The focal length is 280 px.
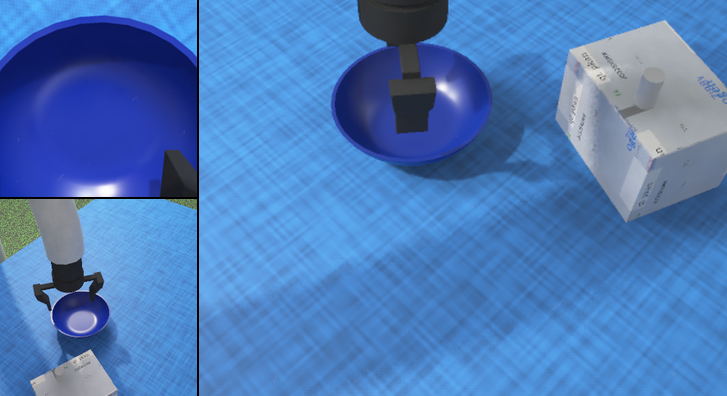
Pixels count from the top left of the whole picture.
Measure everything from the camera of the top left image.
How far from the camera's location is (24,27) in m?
0.161

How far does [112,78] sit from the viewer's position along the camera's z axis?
16.8cm

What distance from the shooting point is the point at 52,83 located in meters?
0.165

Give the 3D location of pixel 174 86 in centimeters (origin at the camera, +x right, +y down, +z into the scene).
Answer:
(4.2, -0.6, 15.9)

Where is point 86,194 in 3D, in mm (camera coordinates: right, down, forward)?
(-8, 62, 180)

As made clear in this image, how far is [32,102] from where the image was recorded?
0.166 m

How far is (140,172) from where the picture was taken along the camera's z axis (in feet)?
0.595

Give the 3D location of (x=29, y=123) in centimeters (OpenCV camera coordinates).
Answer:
(-4.2, 1.5, 16.9)

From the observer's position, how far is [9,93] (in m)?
0.151

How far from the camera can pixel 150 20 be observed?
164mm

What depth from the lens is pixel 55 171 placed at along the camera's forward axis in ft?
0.589

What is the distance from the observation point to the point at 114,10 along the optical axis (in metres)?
0.161
